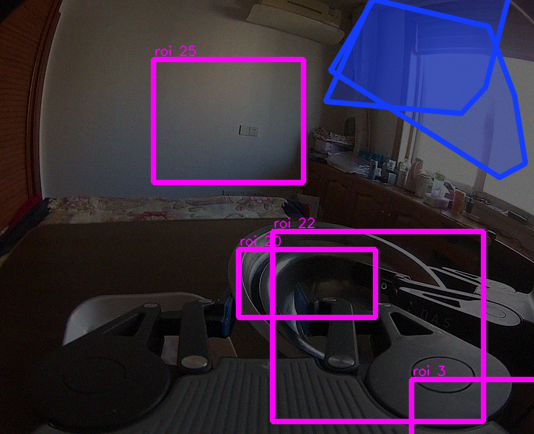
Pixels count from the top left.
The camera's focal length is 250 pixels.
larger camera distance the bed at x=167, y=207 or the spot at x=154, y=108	the spot at x=154, y=108
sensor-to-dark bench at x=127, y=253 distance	0.34 meters
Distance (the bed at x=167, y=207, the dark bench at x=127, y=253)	0.98 meters
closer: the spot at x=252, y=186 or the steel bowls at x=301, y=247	the steel bowls at x=301, y=247
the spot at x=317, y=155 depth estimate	2.14 meters
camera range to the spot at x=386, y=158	1.80 meters
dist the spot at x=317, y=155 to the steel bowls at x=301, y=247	2.10 meters
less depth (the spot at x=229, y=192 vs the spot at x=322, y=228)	the spot at x=322, y=228
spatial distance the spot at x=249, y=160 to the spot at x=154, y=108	0.97 meters
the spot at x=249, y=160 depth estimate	2.16 meters
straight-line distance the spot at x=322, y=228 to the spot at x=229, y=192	2.07 meters
